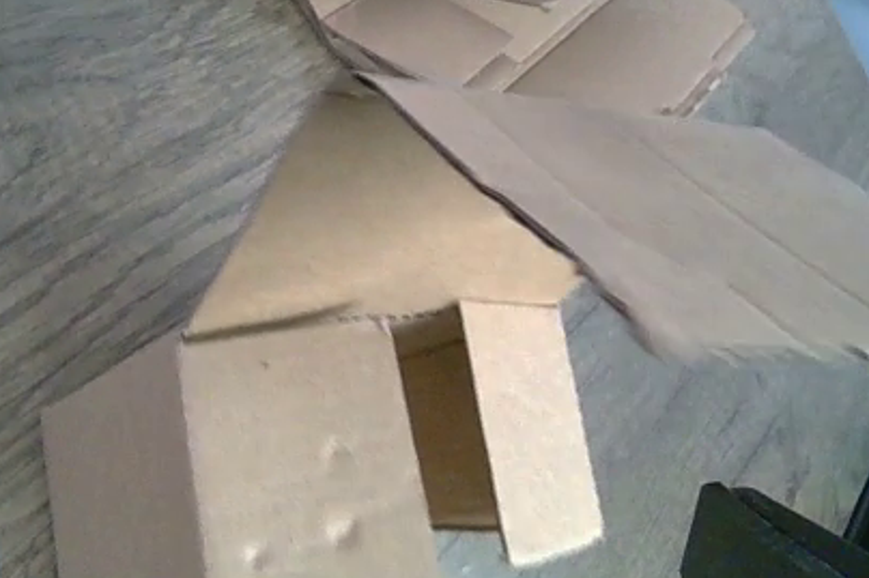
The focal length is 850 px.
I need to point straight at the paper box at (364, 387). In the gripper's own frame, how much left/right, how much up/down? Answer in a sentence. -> Aligning the claw with the paper box at (364, 387) in the gripper's frame takes 0.2 inches to the right and 0.9 inches down.
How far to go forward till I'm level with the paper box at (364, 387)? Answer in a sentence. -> The approach-axis offset between the TCP and the paper box at (364, 387) is 2.4 inches.
